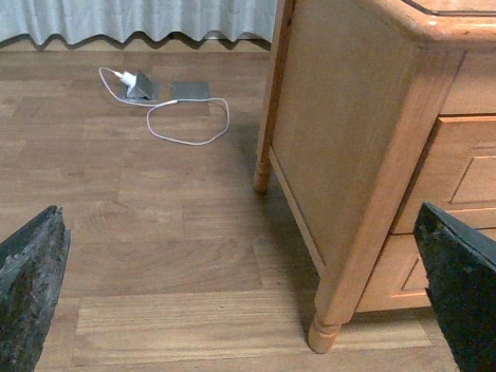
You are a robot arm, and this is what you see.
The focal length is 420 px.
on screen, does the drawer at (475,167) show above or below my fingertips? above
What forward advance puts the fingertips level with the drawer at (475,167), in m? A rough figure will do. 0.27 m
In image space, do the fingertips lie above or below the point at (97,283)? above
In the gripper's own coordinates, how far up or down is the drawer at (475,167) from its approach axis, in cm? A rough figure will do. 17 cm down
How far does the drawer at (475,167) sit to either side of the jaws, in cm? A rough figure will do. 28 cm to the right
